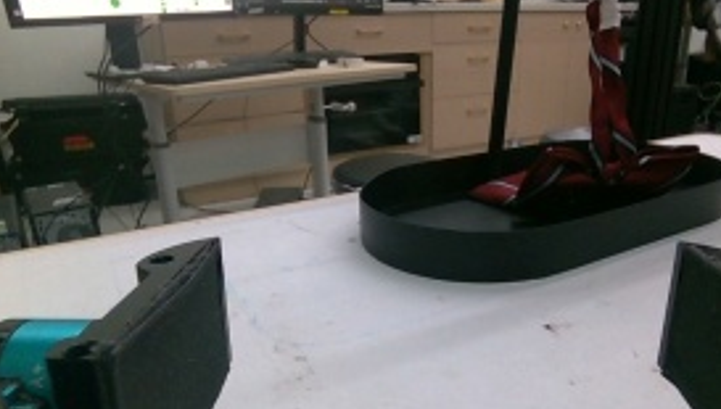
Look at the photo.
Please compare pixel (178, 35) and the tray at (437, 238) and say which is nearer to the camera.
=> The tray at (437, 238) is nearer the lens.
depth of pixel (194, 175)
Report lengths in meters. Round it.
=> Maybe 1.9 m.
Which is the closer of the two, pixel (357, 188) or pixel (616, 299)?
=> Pixel (616, 299) sits closer.
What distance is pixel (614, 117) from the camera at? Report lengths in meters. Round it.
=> Roughly 0.4 m.
